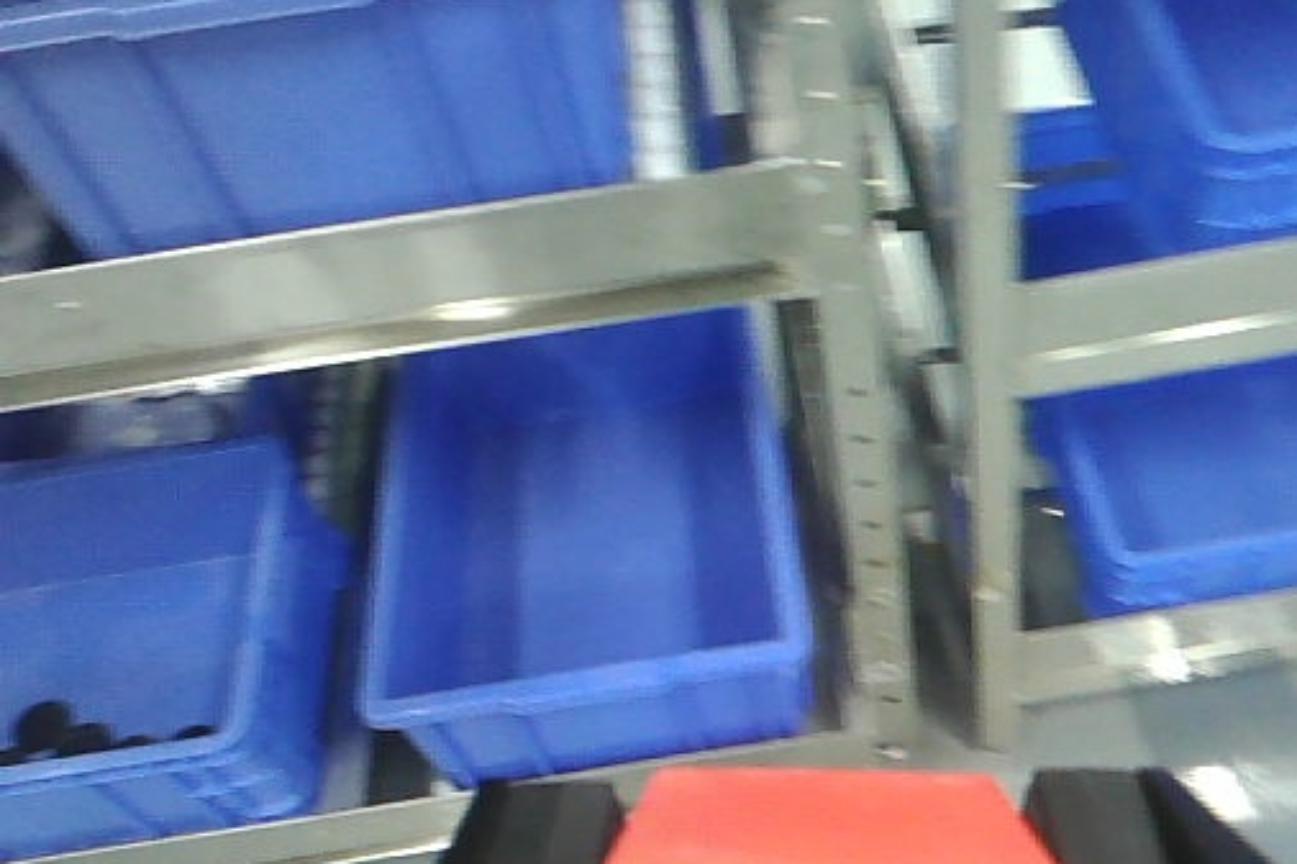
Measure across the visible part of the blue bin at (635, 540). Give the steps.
Real size ≈ 34.1 cm
Edge pixels: (371, 580), (792, 517)
Size in pixels = √((792 - 371)² + (580 - 517)²) = 426 px
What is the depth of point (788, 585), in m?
1.005
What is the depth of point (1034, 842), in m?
0.099
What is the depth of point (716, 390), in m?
1.395
